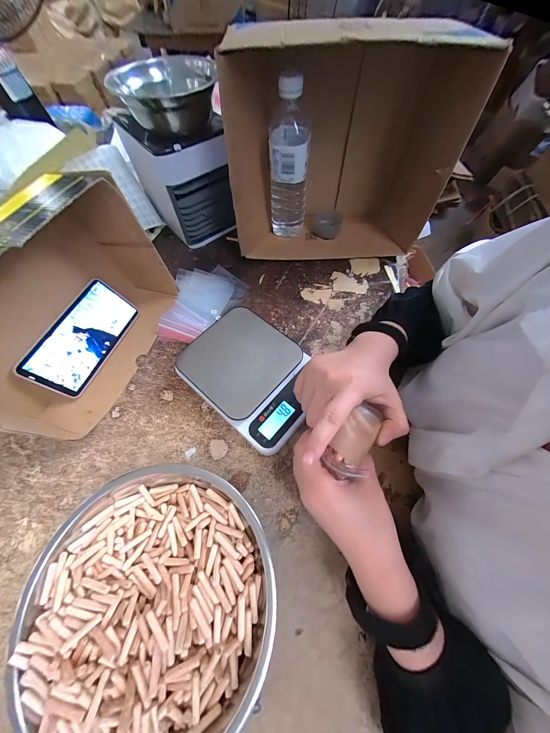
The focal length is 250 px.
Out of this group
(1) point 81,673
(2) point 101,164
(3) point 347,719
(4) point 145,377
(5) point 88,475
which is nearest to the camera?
(1) point 81,673

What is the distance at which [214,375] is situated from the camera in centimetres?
33.1

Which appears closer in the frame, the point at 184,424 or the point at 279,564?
the point at 279,564

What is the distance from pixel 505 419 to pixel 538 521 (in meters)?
0.070

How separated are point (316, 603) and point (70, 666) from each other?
215 millimetres

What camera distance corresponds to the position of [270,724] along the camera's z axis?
0.719ft

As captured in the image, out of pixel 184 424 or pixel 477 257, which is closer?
pixel 477 257

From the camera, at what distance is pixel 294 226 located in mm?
491

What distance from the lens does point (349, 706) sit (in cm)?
22.6

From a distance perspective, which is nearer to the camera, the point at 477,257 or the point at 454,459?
the point at 454,459

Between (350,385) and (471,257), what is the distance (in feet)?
0.679

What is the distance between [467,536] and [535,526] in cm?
5.0

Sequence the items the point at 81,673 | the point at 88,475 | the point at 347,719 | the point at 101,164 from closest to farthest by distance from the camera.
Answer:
the point at 81,673, the point at 347,719, the point at 88,475, the point at 101,164

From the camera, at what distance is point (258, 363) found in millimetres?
345

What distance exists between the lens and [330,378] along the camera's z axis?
0.230 metres

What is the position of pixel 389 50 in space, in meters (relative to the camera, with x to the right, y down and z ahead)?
(0.122, -0.337, 0.265)

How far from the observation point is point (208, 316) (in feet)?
1.340

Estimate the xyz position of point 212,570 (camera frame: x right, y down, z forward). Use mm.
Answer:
(-57, 188, 229)

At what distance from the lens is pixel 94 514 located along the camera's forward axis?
0.253 meters

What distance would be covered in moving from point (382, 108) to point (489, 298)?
292 millimetres

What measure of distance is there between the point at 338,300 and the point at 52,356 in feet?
1.424

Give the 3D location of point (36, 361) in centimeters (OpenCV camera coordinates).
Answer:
(-30.6, -0.6, 31.9)

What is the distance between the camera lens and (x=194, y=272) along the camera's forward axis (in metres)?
0.454
